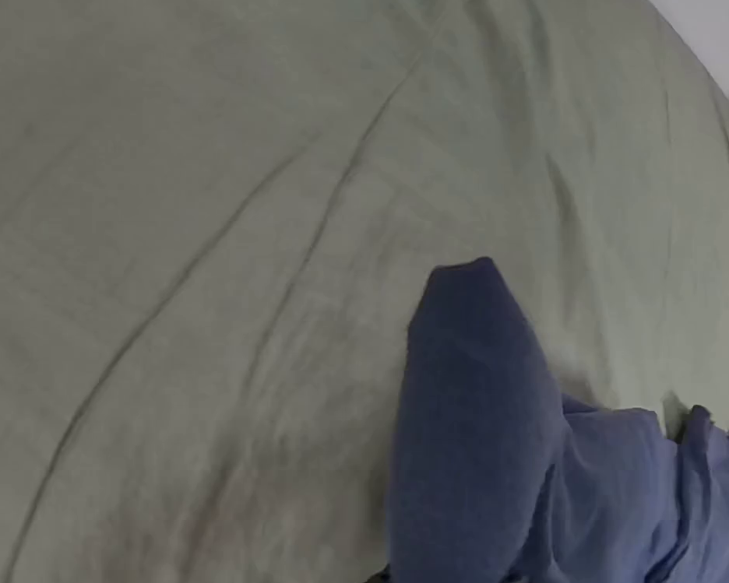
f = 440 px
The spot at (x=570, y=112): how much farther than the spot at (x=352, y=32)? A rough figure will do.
8 centimeters more distance.
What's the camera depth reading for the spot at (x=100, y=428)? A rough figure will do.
It's roughly 12 centimeters from the lens.
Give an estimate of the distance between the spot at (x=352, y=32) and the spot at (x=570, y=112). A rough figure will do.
Straight line: 18 centimeters.
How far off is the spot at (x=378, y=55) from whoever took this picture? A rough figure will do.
23 centimeters.
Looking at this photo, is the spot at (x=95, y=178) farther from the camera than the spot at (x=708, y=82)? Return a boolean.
False
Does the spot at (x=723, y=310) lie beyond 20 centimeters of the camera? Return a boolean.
True
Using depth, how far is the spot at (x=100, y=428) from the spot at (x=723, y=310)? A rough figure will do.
About 50 centimeters, straight-line.
